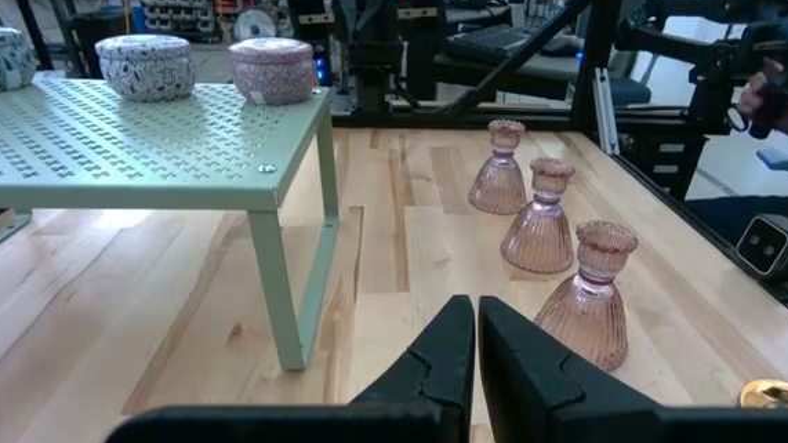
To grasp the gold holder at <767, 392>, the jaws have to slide right.
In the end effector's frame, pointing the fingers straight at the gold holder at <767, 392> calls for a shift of 201 mm right and 134 mm down.
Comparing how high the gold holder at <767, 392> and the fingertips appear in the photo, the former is lower.
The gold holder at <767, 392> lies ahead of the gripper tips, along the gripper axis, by 135 mm.
